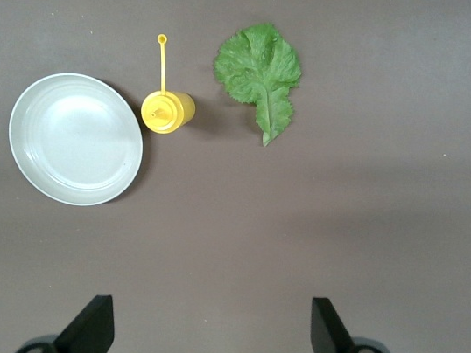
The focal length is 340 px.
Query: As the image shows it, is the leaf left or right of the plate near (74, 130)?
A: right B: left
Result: A
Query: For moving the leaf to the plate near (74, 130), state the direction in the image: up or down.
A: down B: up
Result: A
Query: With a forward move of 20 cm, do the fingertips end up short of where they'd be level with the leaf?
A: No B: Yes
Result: B
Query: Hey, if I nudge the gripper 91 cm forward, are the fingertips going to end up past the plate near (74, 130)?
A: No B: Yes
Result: B
